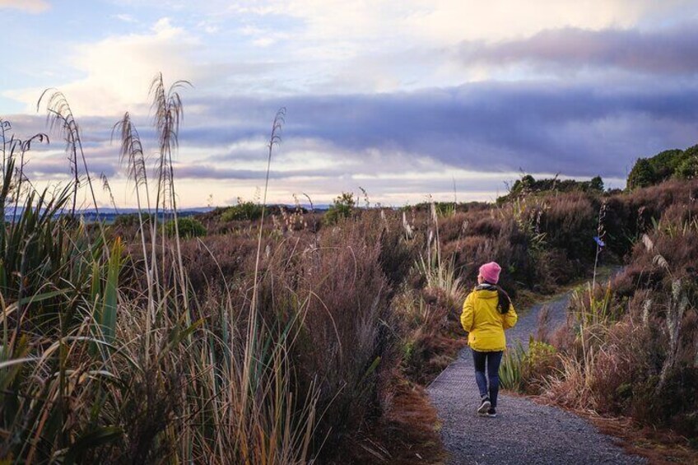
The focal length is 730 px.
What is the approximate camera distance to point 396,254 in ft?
31.0

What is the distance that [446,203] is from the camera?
30.4 metres

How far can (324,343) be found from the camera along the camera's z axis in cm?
477

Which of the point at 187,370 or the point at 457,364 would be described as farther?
the point at 457,364

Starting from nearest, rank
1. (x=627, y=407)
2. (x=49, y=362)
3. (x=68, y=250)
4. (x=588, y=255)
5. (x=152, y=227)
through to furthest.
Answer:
1. (x=49, y=362)
2. (x=152, y=227)
3. (x=68, y=250)
4. (x=627, y=407)
5. (x=588, y=255)

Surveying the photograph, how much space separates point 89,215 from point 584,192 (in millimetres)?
18385

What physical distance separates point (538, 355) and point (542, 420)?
84.3 inches

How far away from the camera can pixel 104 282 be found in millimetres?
5355

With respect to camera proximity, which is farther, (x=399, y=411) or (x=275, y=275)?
(x=399, y=411)

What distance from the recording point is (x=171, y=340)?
3.40m

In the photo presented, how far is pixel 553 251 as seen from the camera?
677 inches

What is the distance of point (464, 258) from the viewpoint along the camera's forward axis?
1449 centimetres

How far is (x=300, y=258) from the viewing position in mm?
7352

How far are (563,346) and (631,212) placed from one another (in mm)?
13540

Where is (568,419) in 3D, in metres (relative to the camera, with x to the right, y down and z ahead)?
(2.01, 1.71, 6.71)

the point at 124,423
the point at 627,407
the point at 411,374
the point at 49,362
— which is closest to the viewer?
the point at 124,423

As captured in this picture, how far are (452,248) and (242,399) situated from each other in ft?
38.4

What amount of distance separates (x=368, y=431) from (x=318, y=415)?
2.66ft

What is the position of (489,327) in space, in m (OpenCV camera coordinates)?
(1.40, 0.94, 7.32)

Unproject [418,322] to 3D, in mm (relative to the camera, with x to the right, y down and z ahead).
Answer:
(1046, 1349, 11047)

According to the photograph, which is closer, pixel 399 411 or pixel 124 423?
pixel 124 423

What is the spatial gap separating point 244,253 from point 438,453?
6632 mm

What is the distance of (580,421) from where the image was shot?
665 centimetres
